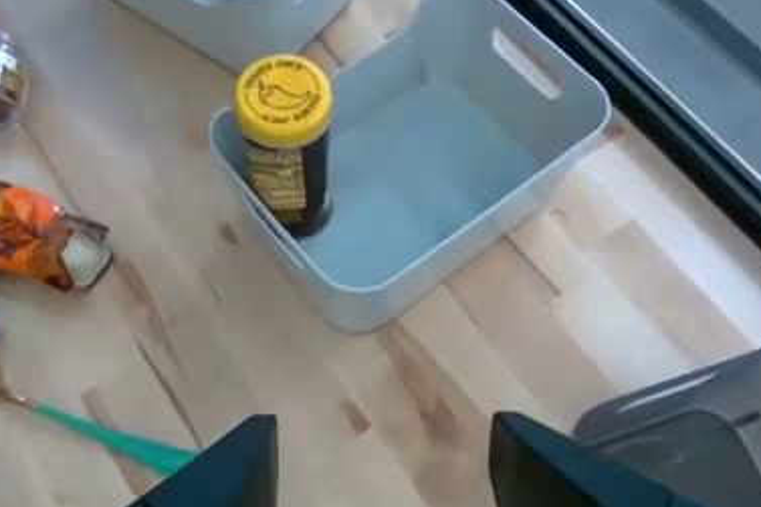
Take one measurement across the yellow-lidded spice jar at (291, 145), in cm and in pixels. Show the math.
Physical span ≈ 4.1 cm
Endpoints: (247, 145), (328, 145)
Apparent span = 328 - 247 = 81 px
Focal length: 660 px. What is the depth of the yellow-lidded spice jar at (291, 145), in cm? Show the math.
Distance = focal length * physical span / apparent span = 660 * 4.1 / 81 = 33.4 cm
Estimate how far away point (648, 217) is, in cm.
42.8
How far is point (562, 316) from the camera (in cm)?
40.3
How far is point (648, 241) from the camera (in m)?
0.421
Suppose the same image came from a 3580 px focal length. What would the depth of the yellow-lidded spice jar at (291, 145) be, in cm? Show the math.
Distance = focal length * physical span / apparent span = 3580 * 4.1 / 81 = 181.2 cm
